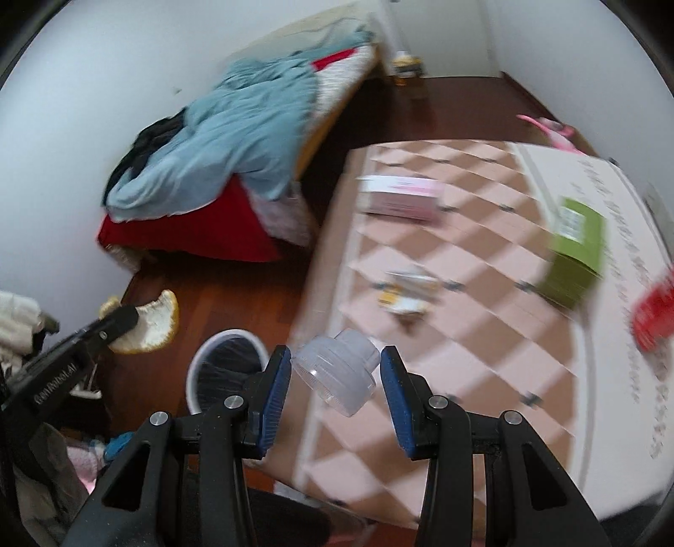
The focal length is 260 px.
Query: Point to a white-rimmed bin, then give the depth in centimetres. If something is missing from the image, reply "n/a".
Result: x=230, y=366, 62.7 centimeters
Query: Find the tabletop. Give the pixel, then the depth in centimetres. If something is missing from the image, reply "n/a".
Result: x=485, y=337, 22.1 centimeters
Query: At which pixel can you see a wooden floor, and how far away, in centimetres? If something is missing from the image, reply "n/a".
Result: x=253, y=303, 96.3 centimeters
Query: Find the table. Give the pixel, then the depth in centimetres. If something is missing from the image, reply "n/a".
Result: x=464, y=337, 23.0 centimeters
